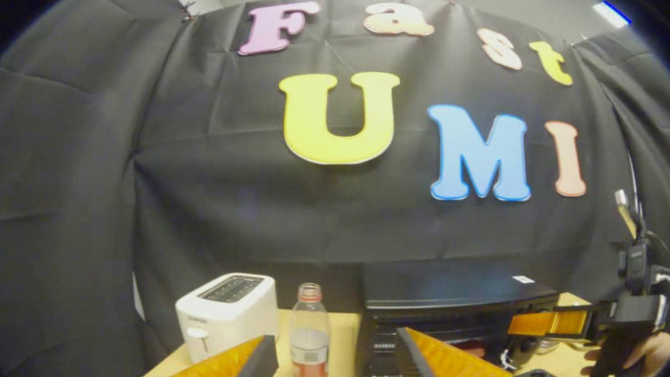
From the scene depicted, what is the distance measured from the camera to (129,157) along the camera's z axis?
65.1cm

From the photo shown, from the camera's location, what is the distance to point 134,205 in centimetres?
65.1

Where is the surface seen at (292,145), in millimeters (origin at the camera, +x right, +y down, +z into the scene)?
(-117, -139, 709)

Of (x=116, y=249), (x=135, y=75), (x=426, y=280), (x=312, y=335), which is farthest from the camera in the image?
(x=135, y=75)

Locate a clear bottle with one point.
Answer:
(310, 338)

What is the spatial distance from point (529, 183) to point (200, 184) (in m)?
1.05

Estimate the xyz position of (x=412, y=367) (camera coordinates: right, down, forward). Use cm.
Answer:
(3.8, 9.3, 9.0)

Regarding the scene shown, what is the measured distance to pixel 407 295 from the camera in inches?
14.20

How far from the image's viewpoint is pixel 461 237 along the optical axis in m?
0.69

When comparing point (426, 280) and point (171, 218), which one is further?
point (171, 218)

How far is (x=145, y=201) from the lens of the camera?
67.7 cm

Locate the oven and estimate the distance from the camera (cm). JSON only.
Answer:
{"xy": [447, 301], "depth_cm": 32.4}

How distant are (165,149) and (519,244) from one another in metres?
1.20

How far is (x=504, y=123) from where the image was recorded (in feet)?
2.36

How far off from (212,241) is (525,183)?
1015mm

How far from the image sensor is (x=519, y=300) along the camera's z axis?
0.30 metres

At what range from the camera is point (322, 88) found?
2.400 ft

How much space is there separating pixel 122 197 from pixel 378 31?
1.05 meters

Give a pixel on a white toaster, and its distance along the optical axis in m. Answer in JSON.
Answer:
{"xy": [226, 313], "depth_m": 0.325}

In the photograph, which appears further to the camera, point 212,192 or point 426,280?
point 212,192
